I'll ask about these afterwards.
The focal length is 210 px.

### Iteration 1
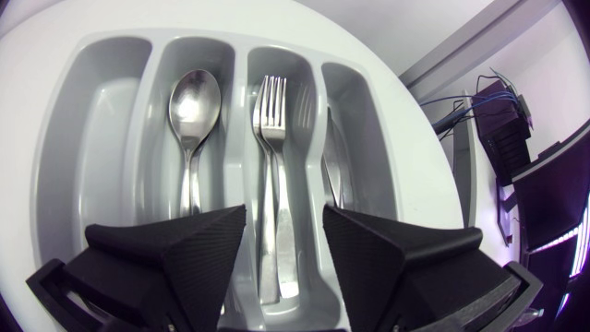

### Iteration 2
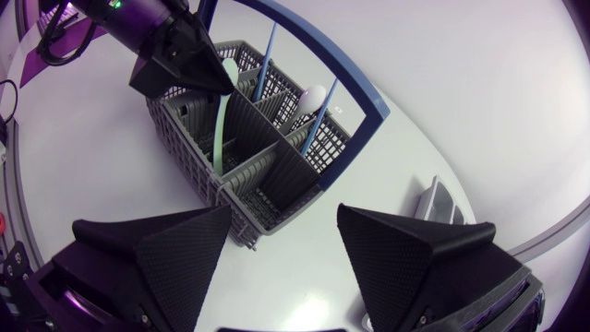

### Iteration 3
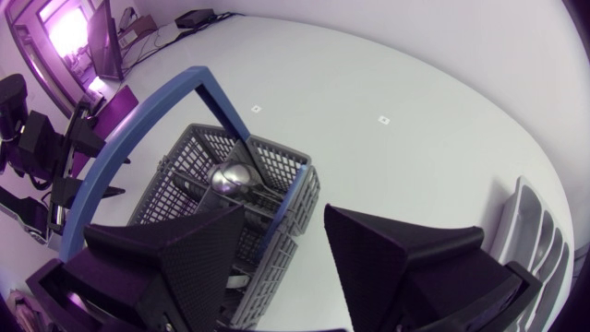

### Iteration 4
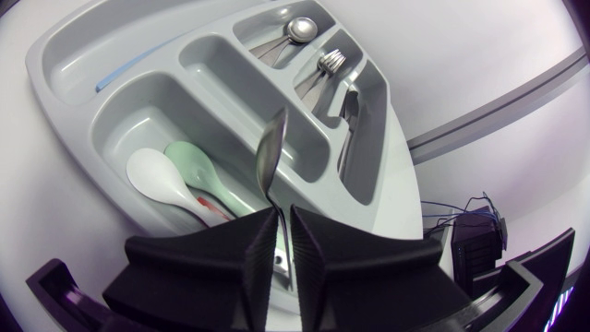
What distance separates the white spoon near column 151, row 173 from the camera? ~0.100 m.
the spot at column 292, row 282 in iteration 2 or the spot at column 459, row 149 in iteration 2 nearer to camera The spot at column 292, row 282 in iteration 2.
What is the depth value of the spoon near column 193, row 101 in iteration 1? ~0.144 m.
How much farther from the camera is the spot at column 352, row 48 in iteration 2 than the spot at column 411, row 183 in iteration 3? 0.321 m.
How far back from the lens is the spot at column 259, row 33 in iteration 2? ~0.509 m.
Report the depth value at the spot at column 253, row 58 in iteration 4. ~0.130 m.
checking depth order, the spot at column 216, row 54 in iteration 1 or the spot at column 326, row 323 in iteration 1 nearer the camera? The spot at column 326, row 323 in iteration 1.
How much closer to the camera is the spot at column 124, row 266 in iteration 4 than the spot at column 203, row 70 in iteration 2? 0.072 m.
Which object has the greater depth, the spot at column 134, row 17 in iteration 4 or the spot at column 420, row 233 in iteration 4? The spot at column 420, row 233 in iteration 4.
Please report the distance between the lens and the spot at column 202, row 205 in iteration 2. ~0.246 m.
